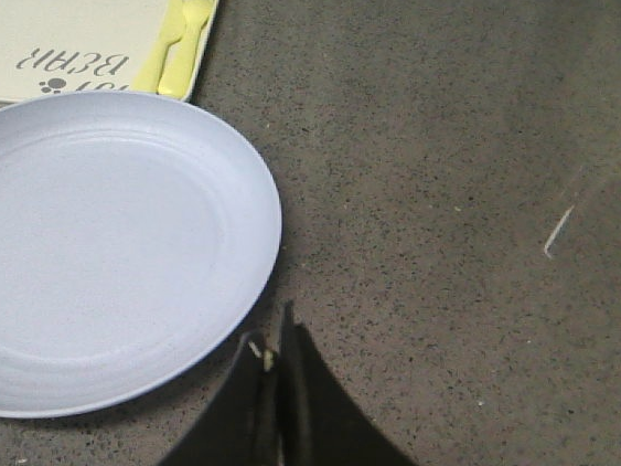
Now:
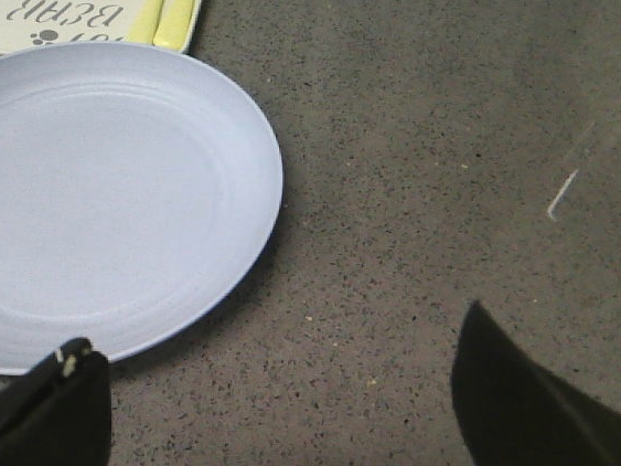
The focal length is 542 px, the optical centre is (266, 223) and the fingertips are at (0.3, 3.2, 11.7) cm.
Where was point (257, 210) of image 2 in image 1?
[256, 252]
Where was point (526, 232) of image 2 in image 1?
[519, 273]
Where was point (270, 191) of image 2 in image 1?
[269, 234]
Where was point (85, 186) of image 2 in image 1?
[89, 229]
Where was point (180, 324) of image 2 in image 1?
[180, 367]
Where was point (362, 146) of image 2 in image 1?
[358, 189]
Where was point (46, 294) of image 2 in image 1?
[49, 336]
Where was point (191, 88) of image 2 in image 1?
[193, 135]
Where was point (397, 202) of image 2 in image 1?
[393, 244]
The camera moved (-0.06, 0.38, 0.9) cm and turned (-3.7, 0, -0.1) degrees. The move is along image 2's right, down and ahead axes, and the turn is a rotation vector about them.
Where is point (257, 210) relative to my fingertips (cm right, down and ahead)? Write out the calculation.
In image 1: (256, 252)
Lens distortion: small
Corrected for the turn = (256, 252) rotated by (3.7, 0, 0.1) degrees = (256, 217)
Shift in y = 217 - 210 = 7 px, too small to triangulate
Depth: about 29.8 cm
Right of the camera = (x - centre x) * depth / focal length = (257 - 266) * 29.8 / 542 = -0.5 cm
Down from the camera = (y - centre y) * depth / focal length = (210 - 223) * 29.8 / 542 = -0.7 cm
Offset = (right, down, depth) - fingertips = (-0.5, -0.7, 29.8) - (0.3, 3.2, 11.7) = (-0.8, -3.9, 18.1) cm
Between the fingers? no
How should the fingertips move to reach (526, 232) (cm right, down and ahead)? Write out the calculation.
In image 1: (519, 273)
Lens distortion: small
Corrected for the turn = (519, 273) rotated by (3.7, 0, 0.1) degrees = (518, 238)
Shift in x = 518 - 526 = -8 px, too small to triangulate
Depth: about 31.5 cm
Right of the camera = (x - centre x) * depth / focal length = (526 - 266) * 31.5 / 542 = 15.1 cm
Down from the camera = (y - centre y) * depth / focal length = (232 - 223) * 31.5 / 542 = 0.5 cm
Offset = (right, down, depth) - fingertips = (15.1, 0.5, 31.5) - (0.3, 3.2, 11.7) = (14.8, -2.7, 19.8) cm
Between the fingers? no
